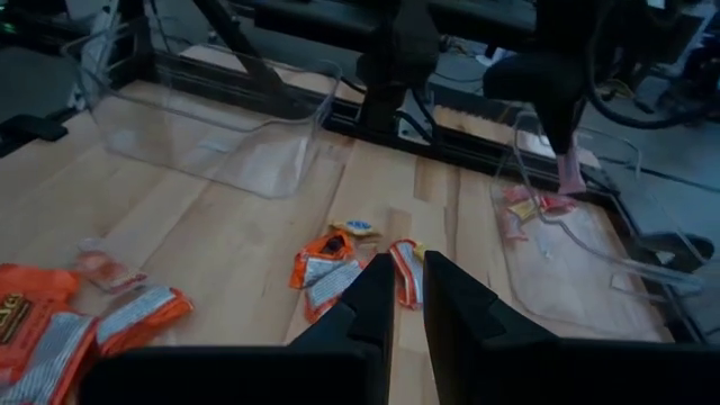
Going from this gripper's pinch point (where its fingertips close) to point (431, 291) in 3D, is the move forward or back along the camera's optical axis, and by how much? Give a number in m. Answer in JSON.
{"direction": "back", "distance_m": 0.021}

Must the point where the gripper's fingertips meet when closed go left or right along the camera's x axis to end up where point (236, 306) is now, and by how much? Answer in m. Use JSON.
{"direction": "left", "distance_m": 0.116}

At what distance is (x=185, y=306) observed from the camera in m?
0.283

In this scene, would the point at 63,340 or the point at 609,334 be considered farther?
the point at 609,334

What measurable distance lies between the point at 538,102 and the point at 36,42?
68.6cm

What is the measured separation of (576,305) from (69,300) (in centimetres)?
46.6

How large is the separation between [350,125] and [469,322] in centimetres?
49.3

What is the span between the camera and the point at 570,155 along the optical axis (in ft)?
1.131

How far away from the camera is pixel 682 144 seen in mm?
3253

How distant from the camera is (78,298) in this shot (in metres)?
0.277

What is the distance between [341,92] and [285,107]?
4.61 inches

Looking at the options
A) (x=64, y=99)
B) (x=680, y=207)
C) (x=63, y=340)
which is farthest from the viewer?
(x=680, y=207)

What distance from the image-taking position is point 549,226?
484 millimetres

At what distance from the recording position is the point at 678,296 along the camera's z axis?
40.5cm

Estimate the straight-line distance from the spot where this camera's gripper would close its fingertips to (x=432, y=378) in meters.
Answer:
0.228

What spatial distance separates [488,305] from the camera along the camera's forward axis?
0.232 feet

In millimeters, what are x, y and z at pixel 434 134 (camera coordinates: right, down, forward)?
(109, -106, 553)

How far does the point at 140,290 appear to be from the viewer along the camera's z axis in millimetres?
290

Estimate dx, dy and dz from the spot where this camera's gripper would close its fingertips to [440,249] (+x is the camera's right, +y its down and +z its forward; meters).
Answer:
(0.076, 0.031, 0.299)

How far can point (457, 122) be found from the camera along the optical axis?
64.9 centimetres

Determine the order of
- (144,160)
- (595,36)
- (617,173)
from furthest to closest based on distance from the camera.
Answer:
(617,173)
(144,160)
(595,36)

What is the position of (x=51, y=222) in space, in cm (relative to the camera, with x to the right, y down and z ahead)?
(-28.2, 1.6, 32.8)

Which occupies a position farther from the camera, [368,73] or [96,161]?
[368,73]

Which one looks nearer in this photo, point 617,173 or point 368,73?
point 368,73

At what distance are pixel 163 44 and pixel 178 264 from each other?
14.67 inches

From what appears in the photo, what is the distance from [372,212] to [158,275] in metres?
0.228

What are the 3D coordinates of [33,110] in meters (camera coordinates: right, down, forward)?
(-0.394, -0.112, 0.432)
